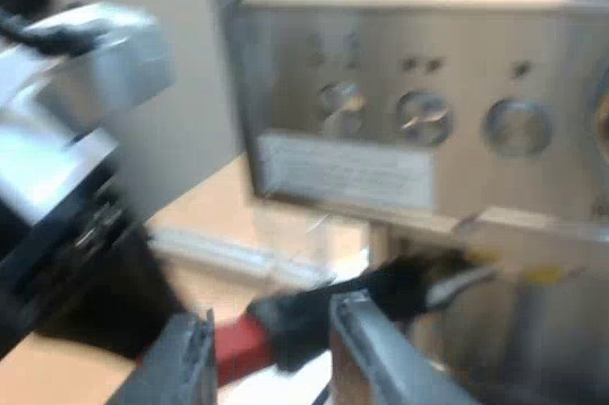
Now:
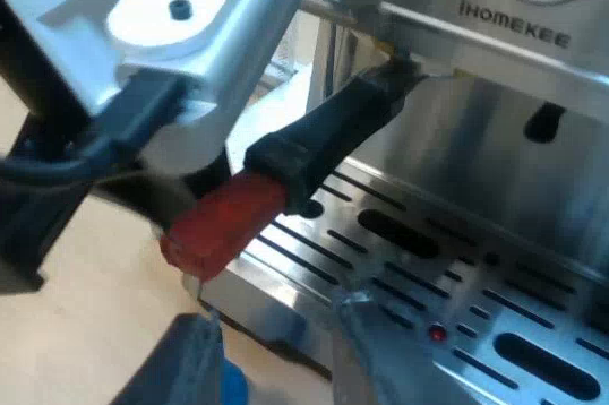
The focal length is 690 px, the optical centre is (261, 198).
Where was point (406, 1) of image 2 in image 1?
[519, 209]
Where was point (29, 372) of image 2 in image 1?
out of view
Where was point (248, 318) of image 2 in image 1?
out of view
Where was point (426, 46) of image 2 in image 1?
[551, 254]
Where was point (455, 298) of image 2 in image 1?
out of view
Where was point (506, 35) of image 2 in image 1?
out of view
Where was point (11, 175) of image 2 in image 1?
moved
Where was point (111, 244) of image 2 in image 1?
out of view
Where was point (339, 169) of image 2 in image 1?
hidden
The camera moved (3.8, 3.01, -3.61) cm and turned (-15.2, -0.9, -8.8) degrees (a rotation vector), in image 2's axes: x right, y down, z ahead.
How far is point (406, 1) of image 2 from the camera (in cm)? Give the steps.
In image 1: (519, 209)
Lens distortion: small
Without the rotation = (519, 209) rotated by (15.2, 0.9, 8.8) degrees = (547, 65)
Shift in x = 547 - 406 = 141 px
Pixels from centre = 547 - 261 = 286 px
Depth = (focal length × move right - pixels from centre × move ahead) / shift = (690 × 3.8 - 286 × (-3.61)) / 141 = (2622 - (-1032.46)) / 141 = 3654.46 / 141 = 25.9 cm
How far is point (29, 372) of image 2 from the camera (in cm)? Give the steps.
In image 1: out of view, so can't triangulate
Estimated depth ≈ 42.3 cm
